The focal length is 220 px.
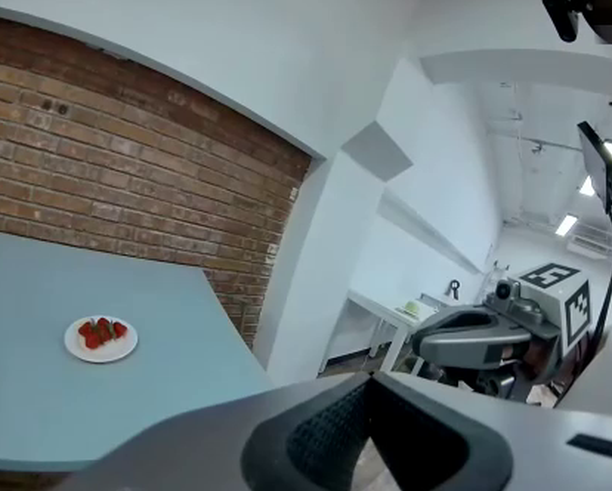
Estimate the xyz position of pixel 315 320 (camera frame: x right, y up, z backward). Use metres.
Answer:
(0.043, -0.422, -1.231)

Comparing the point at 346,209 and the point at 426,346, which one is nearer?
the point at 426,346

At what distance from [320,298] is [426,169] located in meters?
1.333

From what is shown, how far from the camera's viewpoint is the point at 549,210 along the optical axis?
8.203 feet

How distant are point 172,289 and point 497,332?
0.834m

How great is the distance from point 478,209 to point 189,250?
3.356m

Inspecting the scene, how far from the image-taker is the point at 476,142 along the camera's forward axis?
2021 mm

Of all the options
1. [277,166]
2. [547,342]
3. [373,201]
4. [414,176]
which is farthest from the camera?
[414,176]

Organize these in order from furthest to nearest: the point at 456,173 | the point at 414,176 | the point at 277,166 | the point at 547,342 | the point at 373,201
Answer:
the point at 456,173
the point at 414,176
the point at 373,201
the point at 277,166
the point at 547,342

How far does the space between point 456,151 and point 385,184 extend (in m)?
1.253

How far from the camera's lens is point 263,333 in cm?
118.9

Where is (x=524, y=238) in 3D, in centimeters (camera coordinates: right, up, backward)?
(477.4, 27.1, -345.2)

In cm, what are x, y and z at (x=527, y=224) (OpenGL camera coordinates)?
(462.9, 59.7, -327.4)

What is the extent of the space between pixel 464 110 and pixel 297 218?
2085 millimetres

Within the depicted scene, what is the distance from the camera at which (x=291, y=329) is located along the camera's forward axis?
115.4 centimetres

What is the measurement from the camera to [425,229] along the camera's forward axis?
2.059 metres

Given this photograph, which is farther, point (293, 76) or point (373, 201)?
point (373, 201)

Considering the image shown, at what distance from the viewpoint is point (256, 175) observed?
1031 mm

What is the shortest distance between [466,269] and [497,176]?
181.7 cm

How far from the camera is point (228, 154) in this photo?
0.939 m

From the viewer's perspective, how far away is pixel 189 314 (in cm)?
60.9

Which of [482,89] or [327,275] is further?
[482,89]

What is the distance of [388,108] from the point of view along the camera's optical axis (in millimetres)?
870
